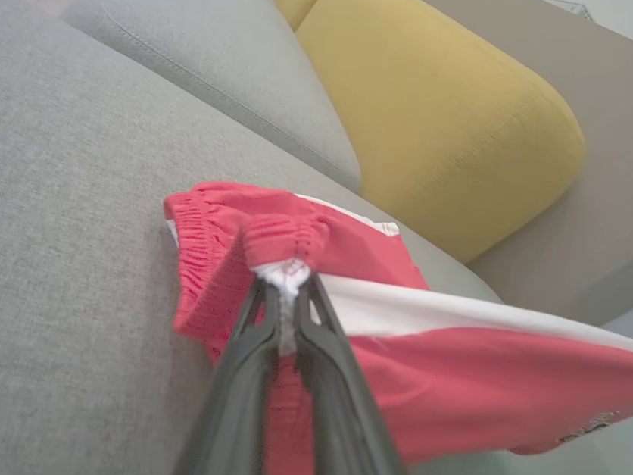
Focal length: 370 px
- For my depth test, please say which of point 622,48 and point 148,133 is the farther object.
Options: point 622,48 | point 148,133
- point 622,48
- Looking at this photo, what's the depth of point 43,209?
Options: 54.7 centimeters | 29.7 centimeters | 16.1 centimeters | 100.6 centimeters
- 16.1 centimeters
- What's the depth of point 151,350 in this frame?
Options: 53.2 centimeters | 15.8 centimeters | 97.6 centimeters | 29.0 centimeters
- 15.8 centimeters
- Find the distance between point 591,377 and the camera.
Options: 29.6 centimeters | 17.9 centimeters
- 17.9 centimeters
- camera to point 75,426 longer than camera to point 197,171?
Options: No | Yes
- No
